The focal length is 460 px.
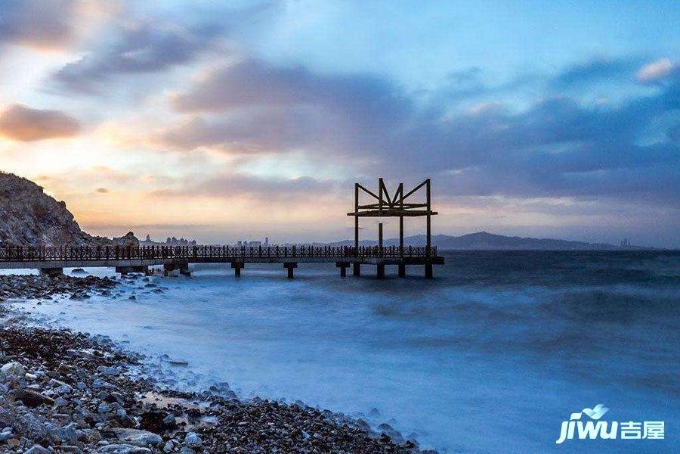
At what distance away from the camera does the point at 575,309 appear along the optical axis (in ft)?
93.5

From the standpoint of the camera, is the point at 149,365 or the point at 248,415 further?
the point at 149,365

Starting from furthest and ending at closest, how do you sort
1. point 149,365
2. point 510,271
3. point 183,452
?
point 510,271 > point 149,365 > point 183,452

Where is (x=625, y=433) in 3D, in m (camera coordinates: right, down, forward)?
(5.55, 4.01, 9.00)

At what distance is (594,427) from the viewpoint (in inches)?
377

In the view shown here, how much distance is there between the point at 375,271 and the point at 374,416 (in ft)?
188

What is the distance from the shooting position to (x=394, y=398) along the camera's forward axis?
392 inches

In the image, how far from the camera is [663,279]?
56.4 metres

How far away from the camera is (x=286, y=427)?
275 inches

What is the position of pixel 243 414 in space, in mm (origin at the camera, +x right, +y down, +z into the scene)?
(-1535, 2980, 7395)

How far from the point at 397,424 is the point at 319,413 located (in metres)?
1.42

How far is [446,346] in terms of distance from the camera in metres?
16.4

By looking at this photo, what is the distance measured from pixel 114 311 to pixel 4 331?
8.59 m

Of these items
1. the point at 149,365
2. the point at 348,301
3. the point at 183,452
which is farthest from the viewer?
the point at 348,301

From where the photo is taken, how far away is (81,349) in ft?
34.7

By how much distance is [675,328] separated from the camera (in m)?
22.1

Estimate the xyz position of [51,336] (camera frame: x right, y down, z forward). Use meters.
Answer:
(-7.31, 2.76, 11.73)

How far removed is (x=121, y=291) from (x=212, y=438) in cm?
2315

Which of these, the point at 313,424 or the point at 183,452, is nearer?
the point at 183,452

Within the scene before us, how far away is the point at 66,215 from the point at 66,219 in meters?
1.85

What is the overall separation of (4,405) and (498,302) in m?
29.6

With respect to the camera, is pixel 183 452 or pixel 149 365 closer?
pixel 183 452

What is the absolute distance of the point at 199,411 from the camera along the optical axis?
7.55 meters
